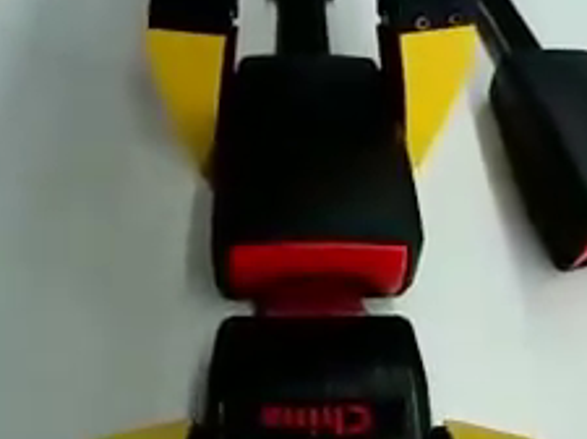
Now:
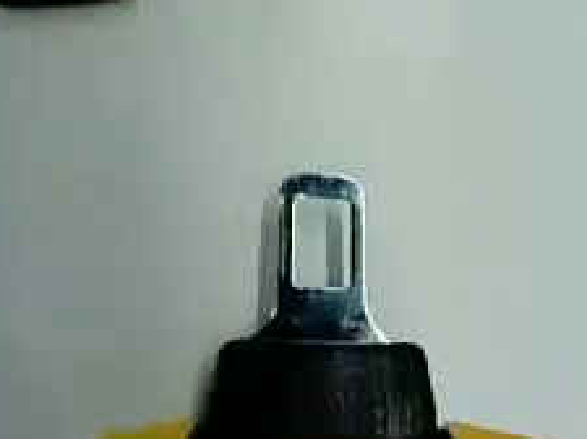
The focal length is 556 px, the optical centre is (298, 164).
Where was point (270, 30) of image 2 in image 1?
out of view
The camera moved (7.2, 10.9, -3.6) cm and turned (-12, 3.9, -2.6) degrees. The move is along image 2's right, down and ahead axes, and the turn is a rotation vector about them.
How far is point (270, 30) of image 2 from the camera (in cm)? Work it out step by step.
In image 1: out of view, so can't triangulate
Estimated depth: about 18.0 cm
